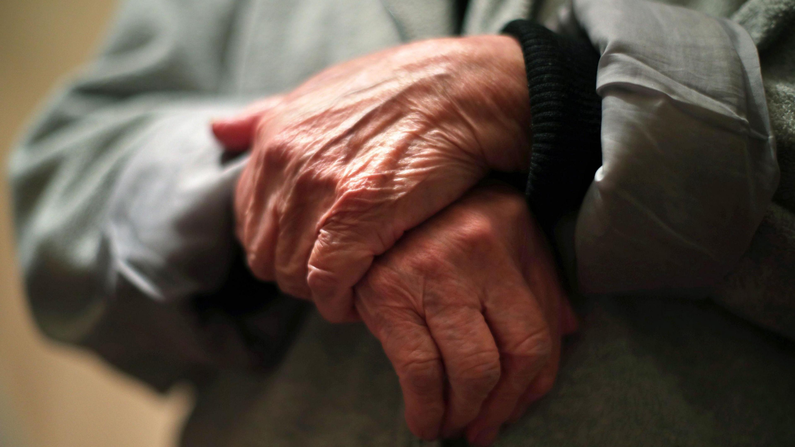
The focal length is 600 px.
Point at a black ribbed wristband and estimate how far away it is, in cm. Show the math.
Position in the image: (560, 120)
Endpoints: (550, 235), (553, 33)
Size in pixels = √((553 − 550)² + (235 − 33)²) = 202 px
True size ≈ 8.2 cm
Depth = focal length × true size ÷ size in pixels = 600 × 8.2 ÷ 202 = 24.4 cm
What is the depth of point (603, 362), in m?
0.26
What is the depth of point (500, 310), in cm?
23.4
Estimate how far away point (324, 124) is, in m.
0.26
